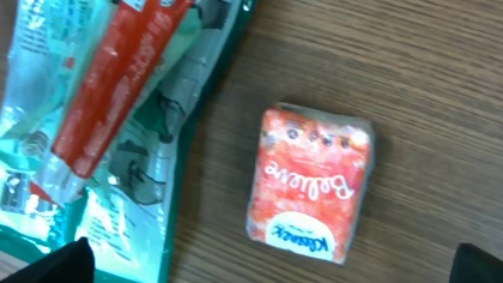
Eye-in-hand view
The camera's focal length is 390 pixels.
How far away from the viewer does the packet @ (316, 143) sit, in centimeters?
18.5
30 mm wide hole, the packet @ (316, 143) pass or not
No
